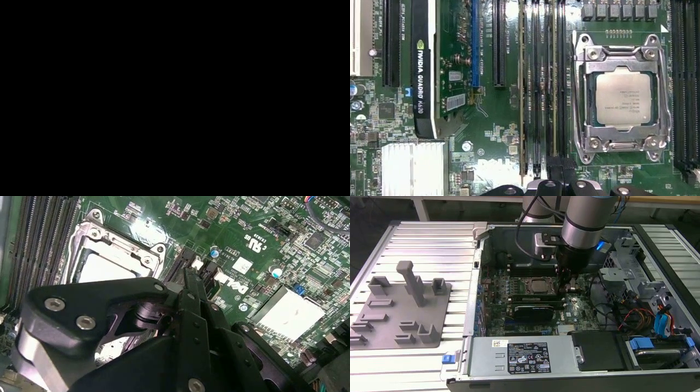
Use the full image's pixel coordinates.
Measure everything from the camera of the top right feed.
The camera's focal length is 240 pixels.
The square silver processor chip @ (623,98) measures 1.7 inches across.
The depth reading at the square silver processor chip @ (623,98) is 7.4 inches.
